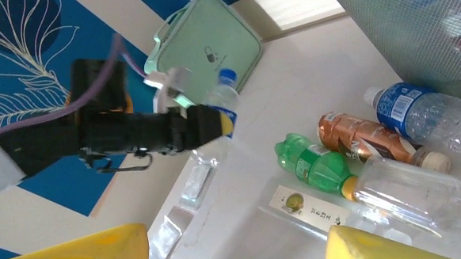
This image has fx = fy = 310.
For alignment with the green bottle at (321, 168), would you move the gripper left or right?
The green bottle at (321, 168) lies to the gripper's right.
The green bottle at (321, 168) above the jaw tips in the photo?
Yes.
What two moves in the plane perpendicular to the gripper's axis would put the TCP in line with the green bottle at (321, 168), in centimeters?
To line the gripper up with the green bottle at (321, 168) in its own frame, it should move 11 centimeters to the right and 16 centimeters down.
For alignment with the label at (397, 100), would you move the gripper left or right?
The label at (397, 100) lies to the gripper's right.
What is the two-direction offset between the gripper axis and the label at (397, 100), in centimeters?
To line the gripper up with the label at (397, 100) in its own frame, it should move 20 centimeters to the right and 7 centimeters down.
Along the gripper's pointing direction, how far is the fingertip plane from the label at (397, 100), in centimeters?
Moving straight along its axis, the tool tip reaches the level of the label at (397, 100) after 29 centimeters.
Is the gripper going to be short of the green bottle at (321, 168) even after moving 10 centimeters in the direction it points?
Yes
